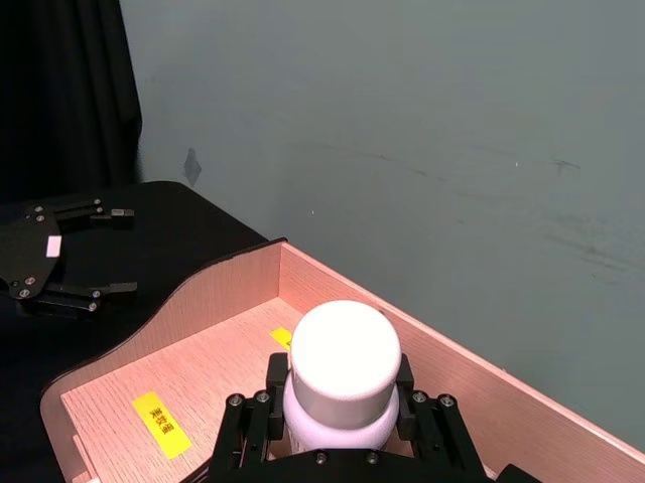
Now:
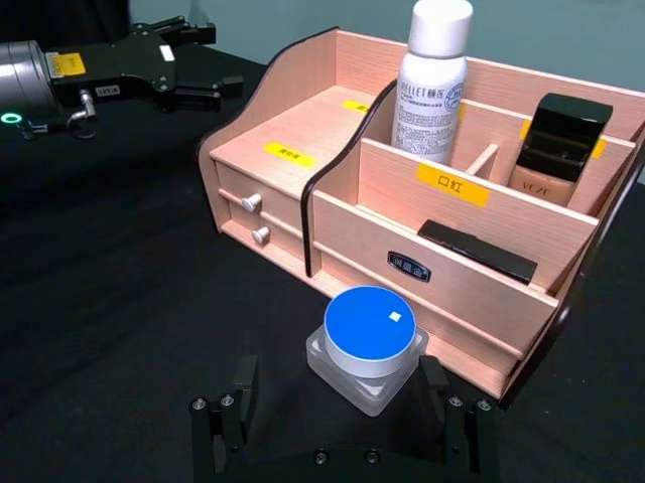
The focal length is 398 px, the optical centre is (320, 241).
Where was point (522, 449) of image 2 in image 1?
out of view
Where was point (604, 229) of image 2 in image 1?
out of view
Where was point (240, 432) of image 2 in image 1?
on the gripper
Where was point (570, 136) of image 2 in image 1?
out of view
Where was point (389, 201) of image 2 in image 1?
out of view
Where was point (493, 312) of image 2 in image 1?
out of view
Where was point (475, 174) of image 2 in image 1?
out of view
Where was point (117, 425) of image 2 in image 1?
out of view
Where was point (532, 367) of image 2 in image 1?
out of view
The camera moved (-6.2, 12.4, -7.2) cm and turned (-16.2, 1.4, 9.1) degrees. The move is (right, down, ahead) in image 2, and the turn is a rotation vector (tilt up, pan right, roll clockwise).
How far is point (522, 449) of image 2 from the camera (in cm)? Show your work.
Same point in image 1: out of view, so can't triangulate
Depth by eye ~ 23.5 cm
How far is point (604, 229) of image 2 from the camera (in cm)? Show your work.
Same point in image 1: out of view, so can't triangulate
Depth by eye ~ 21.1 cm
